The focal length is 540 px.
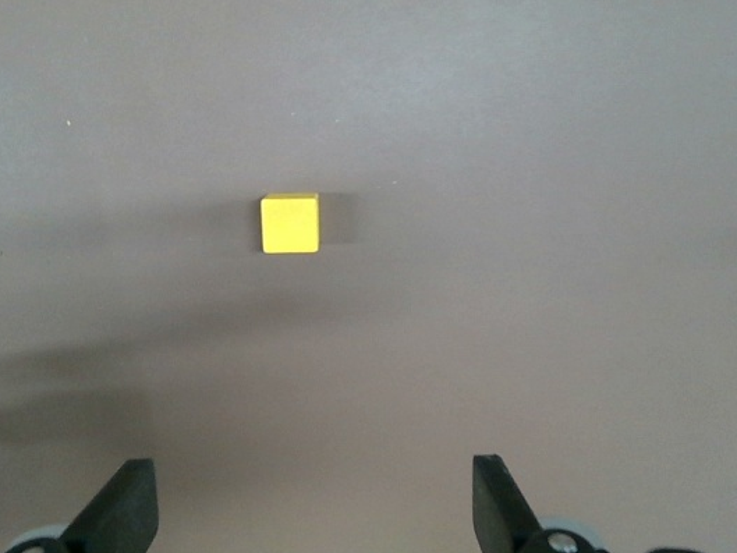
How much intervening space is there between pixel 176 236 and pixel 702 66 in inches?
20.94

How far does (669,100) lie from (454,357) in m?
0.33

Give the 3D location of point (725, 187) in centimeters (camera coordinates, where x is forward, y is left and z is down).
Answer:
(54.4, -35.6, -8.9)

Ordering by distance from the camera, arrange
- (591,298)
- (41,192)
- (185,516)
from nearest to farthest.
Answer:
1. (41,192)
2. (591,298)
3. (185,516)

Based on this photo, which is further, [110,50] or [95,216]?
[95,216]

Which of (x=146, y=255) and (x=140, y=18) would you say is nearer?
(x=140, y=18)

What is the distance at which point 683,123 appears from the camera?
1.726 ft

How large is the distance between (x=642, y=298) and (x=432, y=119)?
0.953ft

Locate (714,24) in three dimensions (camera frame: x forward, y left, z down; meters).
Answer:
(0.504, -0.320, -0.234)

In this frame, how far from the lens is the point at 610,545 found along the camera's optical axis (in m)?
0.65

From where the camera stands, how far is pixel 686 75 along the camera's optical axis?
51.4 cm

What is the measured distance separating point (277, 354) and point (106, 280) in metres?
0.19

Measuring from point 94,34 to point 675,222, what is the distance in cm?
59.0

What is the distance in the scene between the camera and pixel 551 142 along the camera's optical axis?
0.53 m

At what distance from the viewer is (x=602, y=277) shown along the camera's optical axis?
0.56m

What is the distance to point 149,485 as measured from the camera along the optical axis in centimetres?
15.0

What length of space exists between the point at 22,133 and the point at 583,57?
53.4 cm

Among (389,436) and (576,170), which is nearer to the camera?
(576,170)

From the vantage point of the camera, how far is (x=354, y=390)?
581 millimetres

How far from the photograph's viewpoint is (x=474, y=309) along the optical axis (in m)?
0.56

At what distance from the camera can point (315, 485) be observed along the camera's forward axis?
23.97 inches

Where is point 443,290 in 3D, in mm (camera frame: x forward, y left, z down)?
(558, -77, 14)

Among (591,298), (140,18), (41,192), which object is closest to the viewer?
(140,18)
